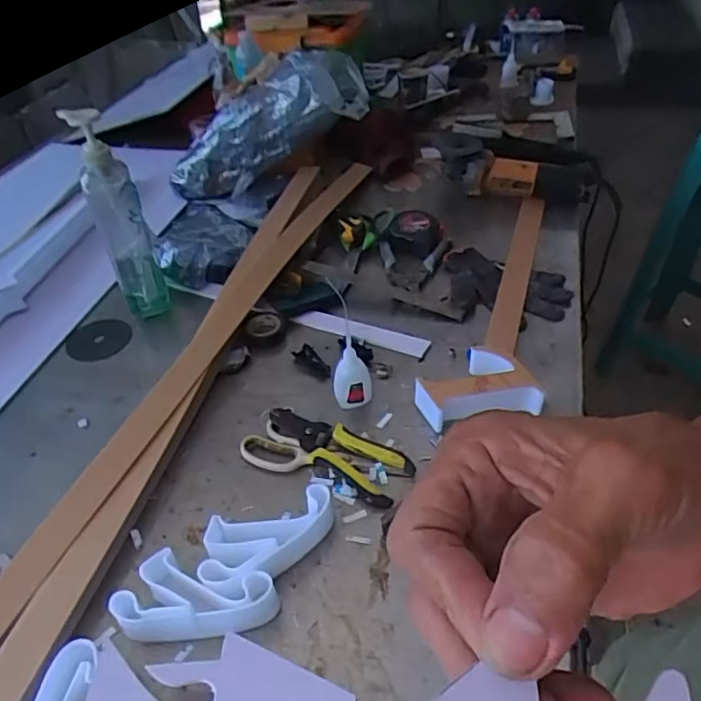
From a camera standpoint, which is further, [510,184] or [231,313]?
[510,184]

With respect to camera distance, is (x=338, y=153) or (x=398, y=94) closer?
(x=338, y=153)

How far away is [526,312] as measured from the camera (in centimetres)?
83.7

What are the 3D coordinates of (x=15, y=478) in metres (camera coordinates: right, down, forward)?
(-0.375, 0.143, 0.662)

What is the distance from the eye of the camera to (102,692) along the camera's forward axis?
0.454m

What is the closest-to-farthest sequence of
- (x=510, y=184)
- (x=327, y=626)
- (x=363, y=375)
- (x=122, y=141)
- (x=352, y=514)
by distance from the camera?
(x=327, y=626) → (x=352, y=514) → (x=363, y=375) → (x=510, y=184) → (x=122, y=141)

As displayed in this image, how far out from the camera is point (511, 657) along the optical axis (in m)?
0.151

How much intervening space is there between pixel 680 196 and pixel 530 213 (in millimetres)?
670

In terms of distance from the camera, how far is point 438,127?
4.241 feet

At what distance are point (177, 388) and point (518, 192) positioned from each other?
0.727 meters

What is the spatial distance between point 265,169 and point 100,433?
2.042ft

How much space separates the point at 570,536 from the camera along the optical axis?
15.0 cm

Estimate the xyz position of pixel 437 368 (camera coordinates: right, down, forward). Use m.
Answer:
(0.112, 0.023, 0.767)

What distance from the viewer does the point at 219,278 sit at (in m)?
0.913

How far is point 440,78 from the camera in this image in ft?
4.702

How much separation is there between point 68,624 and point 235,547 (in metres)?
0.162

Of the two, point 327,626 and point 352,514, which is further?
point 352,514

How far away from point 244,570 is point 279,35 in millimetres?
1178

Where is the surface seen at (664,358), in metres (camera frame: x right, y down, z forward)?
(0.946, 0.025, 1.784)

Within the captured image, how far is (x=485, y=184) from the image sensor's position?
3.561ft

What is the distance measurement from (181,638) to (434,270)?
60.0 cm

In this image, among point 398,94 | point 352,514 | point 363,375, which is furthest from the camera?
point 398,94

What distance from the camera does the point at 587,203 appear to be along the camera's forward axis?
1.107 meters
